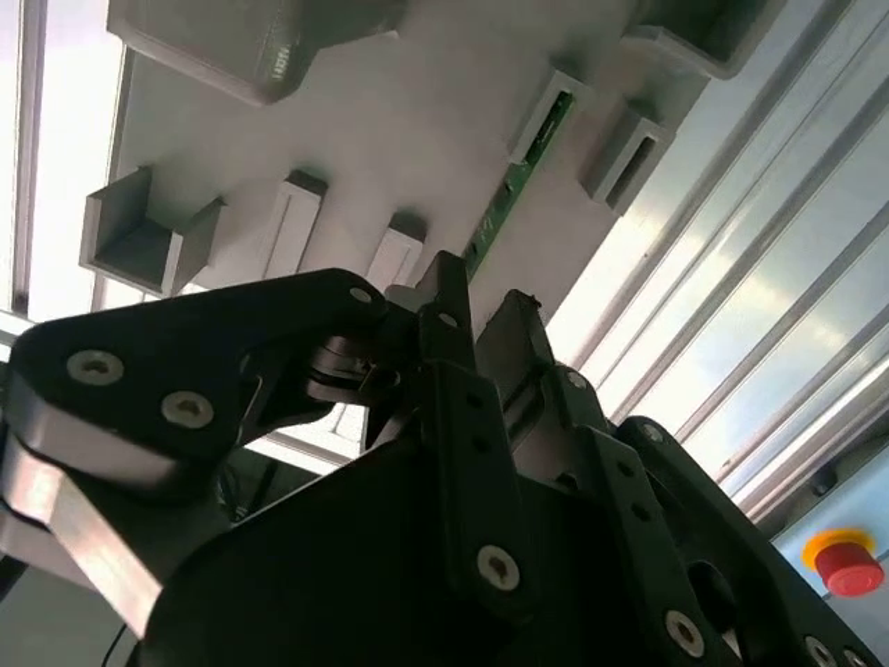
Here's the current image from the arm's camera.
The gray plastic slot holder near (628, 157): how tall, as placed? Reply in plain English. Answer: It stands 2.6 centimeters high.
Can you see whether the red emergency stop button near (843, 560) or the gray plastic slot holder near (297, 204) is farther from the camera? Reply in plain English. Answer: The more distant is the red emergency stop button.
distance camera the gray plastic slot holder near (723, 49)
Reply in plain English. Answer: Looks like 17.7 centimeters.
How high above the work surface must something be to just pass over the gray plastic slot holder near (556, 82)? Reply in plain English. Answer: It reaches 2.6 centimeters.
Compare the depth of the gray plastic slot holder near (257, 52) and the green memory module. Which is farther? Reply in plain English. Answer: The green memory module, it's more distant.
